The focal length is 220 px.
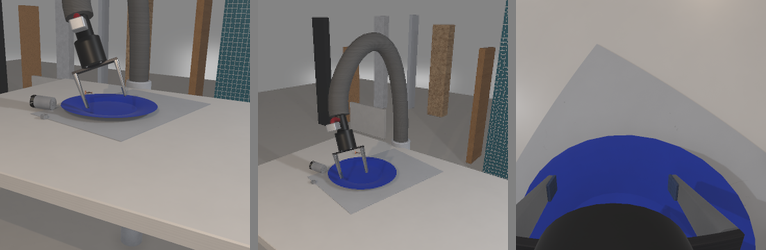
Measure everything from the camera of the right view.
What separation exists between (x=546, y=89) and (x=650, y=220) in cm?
22.8

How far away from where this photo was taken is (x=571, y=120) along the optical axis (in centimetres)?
22.6

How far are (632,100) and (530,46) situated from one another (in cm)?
17.6

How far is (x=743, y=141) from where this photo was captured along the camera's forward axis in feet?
0.603

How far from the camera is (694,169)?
0.177m

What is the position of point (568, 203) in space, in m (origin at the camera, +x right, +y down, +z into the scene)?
(-0.072, 0.081, 0.203)

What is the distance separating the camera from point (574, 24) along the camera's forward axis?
25.3 centimetres

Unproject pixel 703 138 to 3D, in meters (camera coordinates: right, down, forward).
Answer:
(0.057, 0.012, 0.193)

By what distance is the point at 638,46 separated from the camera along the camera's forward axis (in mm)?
225

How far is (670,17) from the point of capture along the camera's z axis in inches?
8.80

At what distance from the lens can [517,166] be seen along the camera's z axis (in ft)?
0.765

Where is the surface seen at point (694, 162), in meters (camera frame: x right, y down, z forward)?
(0.045, 0.031, 0.177)

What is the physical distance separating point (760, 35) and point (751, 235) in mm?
196

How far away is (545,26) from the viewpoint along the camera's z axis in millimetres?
266

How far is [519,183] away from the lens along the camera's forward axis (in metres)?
0.229
